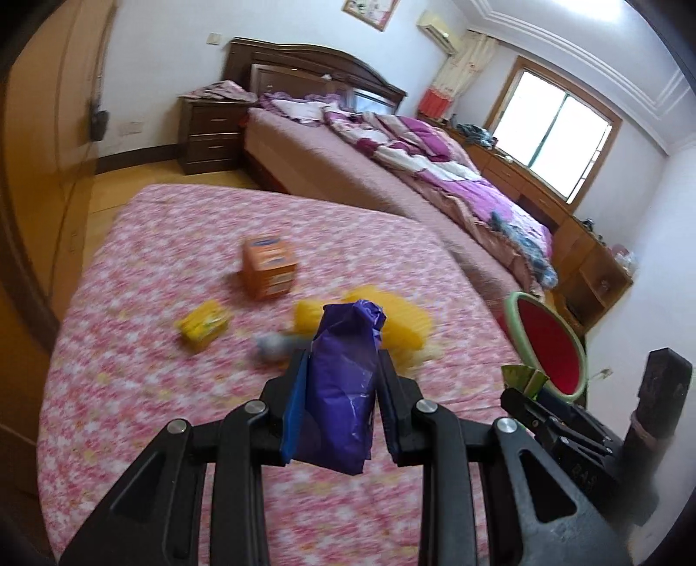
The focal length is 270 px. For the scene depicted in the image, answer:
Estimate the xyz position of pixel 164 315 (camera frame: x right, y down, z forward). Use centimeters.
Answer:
(-16.8, 2.6, 20.6)

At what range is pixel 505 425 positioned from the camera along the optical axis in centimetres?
6.4

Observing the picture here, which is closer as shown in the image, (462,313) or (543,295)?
(462,313)

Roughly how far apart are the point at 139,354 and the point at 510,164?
3480mm

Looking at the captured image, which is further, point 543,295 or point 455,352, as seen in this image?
point 543,295

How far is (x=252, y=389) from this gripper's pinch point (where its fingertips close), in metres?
0.11

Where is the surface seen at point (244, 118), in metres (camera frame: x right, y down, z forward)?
(-0.670, -1.127, 1.435)

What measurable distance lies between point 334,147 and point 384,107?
1.90 meters

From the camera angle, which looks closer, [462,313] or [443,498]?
[443,498]

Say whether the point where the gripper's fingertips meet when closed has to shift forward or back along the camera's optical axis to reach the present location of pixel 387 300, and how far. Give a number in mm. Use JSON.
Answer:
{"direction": "forward", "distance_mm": 114}

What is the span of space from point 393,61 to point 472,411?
10.557 ft

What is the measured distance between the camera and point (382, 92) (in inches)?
92.16

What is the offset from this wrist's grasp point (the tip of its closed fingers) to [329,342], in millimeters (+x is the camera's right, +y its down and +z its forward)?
(-6, -11, -18)

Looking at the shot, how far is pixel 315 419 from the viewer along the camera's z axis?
9.1cm

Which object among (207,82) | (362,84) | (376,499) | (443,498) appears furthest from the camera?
(362,84)

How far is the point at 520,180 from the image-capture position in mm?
2424

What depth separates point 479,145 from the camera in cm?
261.5

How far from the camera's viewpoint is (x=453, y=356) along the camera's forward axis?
0.977ft

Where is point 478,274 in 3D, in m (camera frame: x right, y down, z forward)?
(0.433, -0.043, 0.791)

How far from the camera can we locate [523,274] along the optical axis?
77.1 cm

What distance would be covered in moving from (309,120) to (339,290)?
1.70m

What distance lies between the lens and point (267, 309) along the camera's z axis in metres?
0.26

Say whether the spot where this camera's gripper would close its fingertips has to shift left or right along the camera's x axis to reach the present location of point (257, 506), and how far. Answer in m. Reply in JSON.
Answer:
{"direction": "left", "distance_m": 0.020}

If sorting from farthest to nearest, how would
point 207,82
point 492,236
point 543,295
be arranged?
point 207,82
point 492,236
point 543,295

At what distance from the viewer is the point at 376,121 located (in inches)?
65.50

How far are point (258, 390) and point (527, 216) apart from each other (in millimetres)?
2405

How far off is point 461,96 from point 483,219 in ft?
10.57
